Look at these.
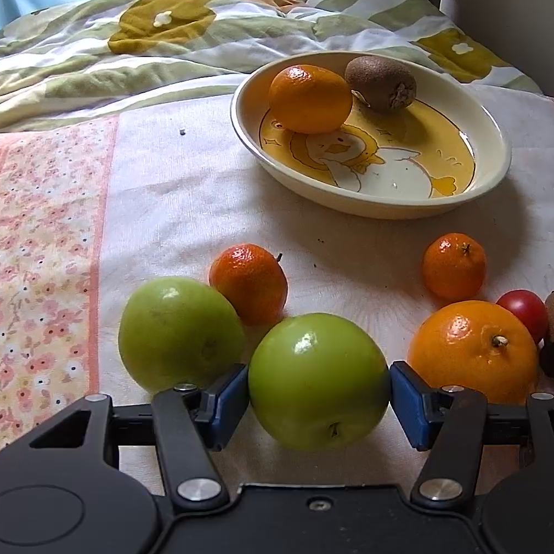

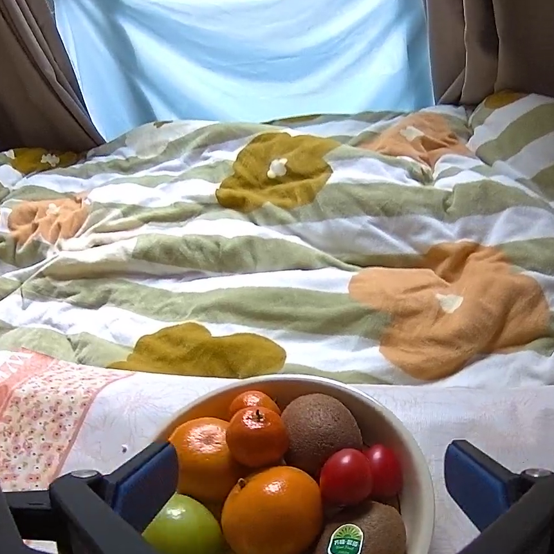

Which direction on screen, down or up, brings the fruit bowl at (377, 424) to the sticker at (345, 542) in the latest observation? down
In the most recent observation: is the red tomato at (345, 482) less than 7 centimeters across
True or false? true
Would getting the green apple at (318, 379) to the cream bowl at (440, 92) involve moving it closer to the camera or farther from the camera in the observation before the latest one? farther
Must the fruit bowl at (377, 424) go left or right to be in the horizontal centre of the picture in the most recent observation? left
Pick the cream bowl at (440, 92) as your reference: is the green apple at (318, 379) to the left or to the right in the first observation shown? left
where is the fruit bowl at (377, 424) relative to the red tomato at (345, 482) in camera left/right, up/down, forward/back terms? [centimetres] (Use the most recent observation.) right by 2.4 centimeters, then up by 2.4 centimeters, then forward by 4.8 centimeters
